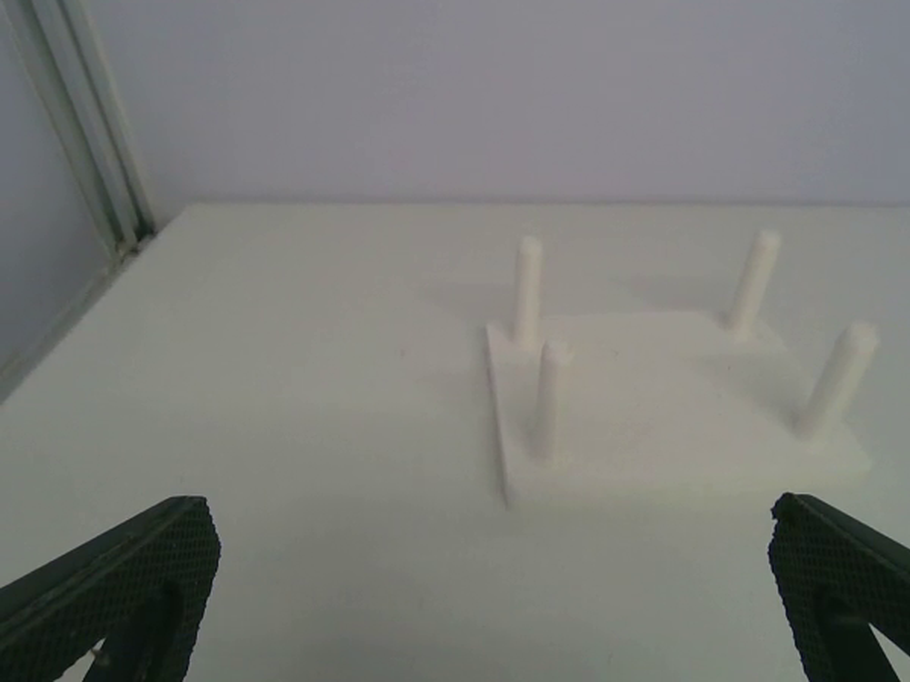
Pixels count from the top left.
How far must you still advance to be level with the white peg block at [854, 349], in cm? 13.1cm.
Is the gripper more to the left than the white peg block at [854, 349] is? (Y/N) Y.
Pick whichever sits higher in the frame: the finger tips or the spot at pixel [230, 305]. The spot at pixel [230, 305].
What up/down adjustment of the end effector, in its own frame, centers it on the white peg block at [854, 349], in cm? Down by 3.5cm.
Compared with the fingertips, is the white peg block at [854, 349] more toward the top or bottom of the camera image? Top.
